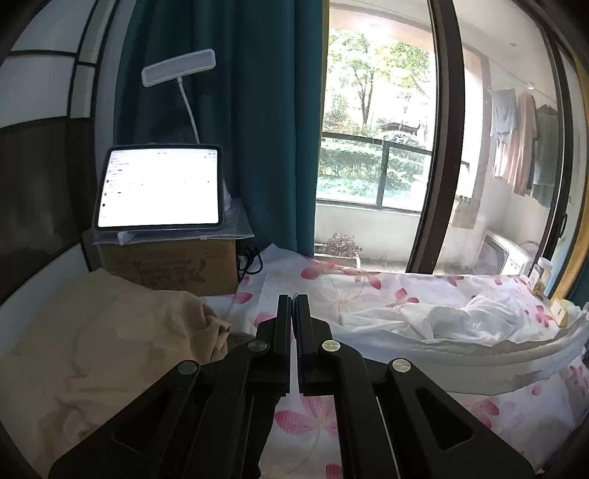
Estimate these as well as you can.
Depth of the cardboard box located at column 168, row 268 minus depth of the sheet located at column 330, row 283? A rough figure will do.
-134 millimetres

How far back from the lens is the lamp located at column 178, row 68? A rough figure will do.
304 millimetres

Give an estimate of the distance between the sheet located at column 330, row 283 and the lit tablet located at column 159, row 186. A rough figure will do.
401 millimetres

